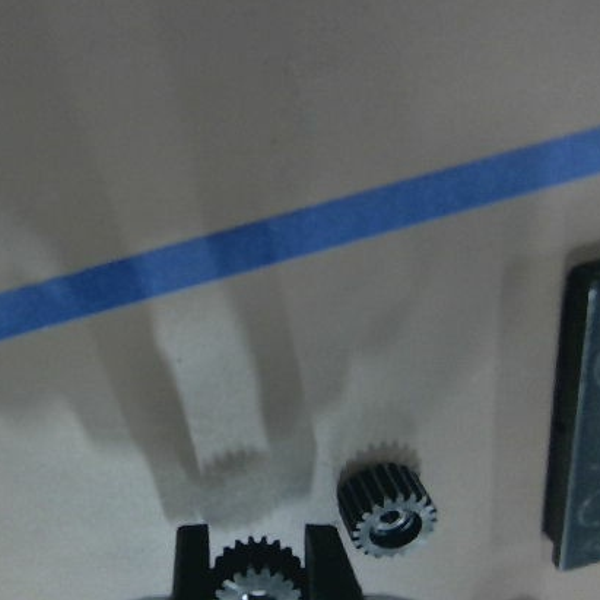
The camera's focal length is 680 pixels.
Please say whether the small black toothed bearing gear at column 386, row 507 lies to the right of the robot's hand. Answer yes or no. yes
